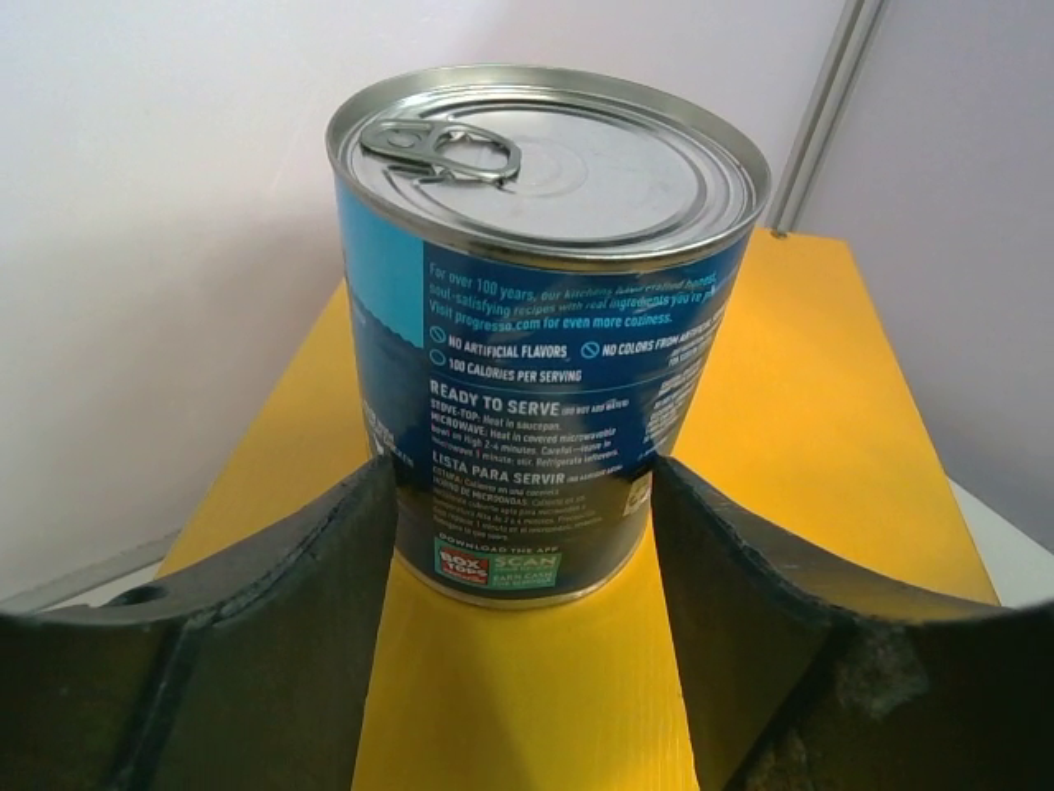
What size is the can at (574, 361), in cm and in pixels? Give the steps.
True span ~ 13.1 cm
Edges: (535, 68), (604, 581)
Apparent span = sqrt((604 - 535)**2 + (581 - 68)**2) = 518 px
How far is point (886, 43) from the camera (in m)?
0.656
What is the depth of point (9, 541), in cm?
48.8
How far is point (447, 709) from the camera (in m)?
0.149
